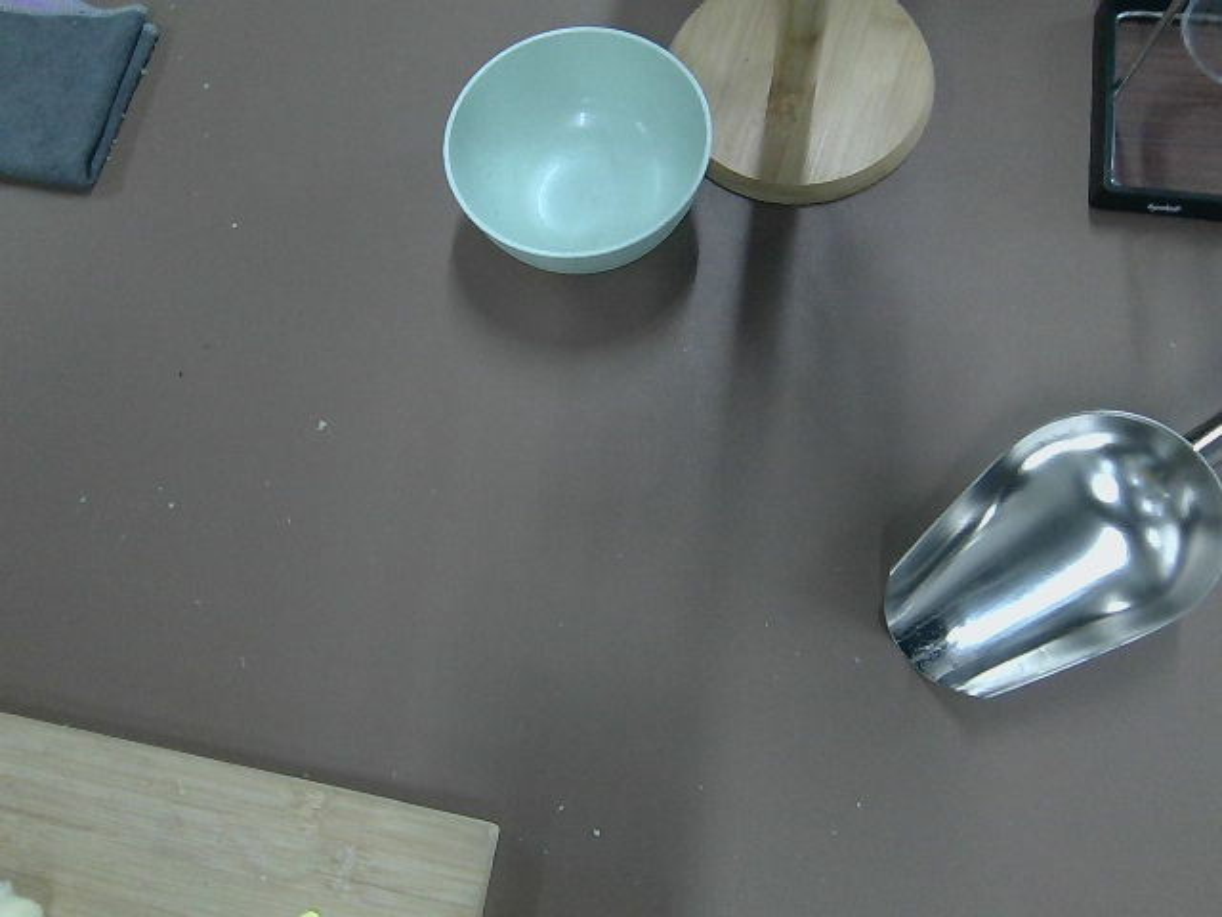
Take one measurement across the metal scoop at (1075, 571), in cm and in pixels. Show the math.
Actual span ≈ 9.6 cm
Edge pixels: (1020, 440), (1109, 649)
Span in the image = √((1109 − 1020)² + (649 − 440)²) = 227 px
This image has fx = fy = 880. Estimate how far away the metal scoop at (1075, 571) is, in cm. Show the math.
Distance from the camera = focal length × actual span / span in the image = 880 × 9.6 / 227 = 37.2 cm
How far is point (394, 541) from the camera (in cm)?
44.6
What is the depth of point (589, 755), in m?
0.408
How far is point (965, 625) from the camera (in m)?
0.393
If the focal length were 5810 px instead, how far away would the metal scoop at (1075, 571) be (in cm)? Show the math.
Distance from the camera = focal length × actual span / span in the image = 5810 × 9.6 / 227 = 245.7 cm
